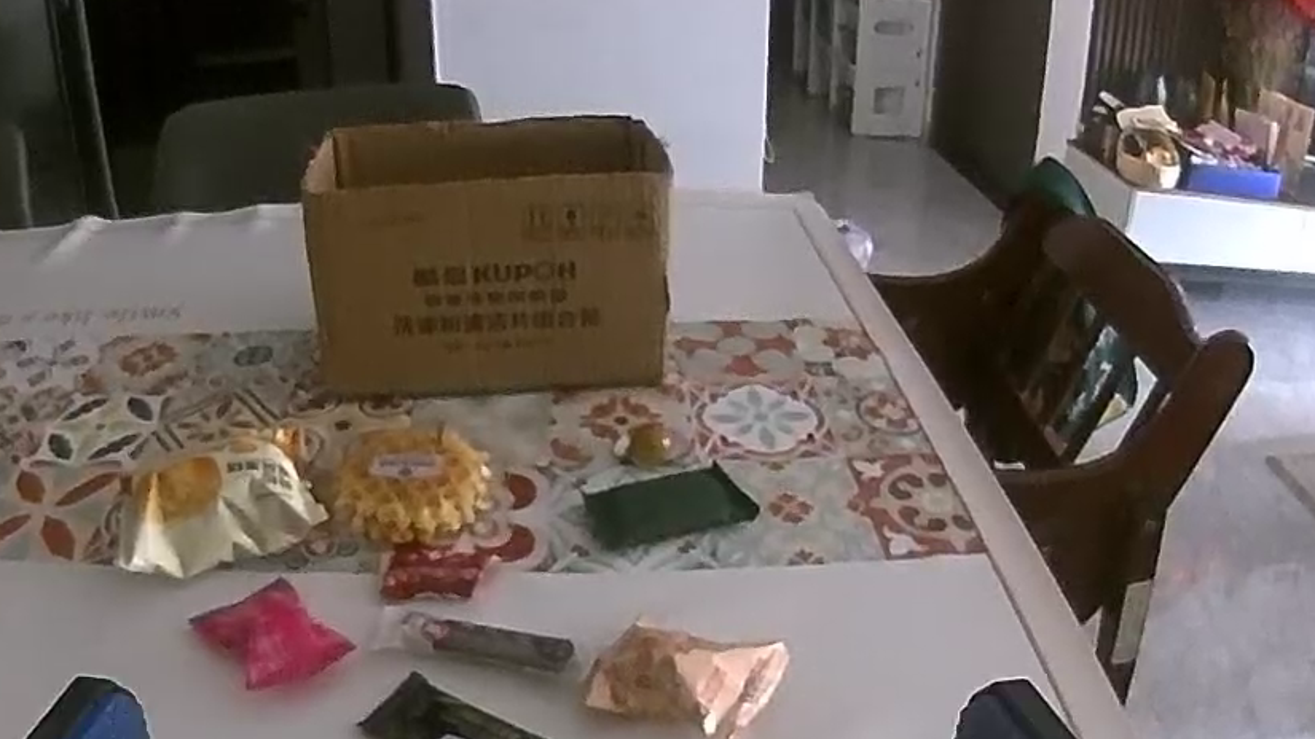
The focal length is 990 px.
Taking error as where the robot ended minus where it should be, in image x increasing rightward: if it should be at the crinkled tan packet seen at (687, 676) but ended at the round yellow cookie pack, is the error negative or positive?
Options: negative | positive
negative
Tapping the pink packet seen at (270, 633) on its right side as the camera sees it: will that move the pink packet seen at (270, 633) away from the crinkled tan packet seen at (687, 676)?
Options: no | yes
yes
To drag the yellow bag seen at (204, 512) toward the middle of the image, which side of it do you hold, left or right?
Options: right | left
right
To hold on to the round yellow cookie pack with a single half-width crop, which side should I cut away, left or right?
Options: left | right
right
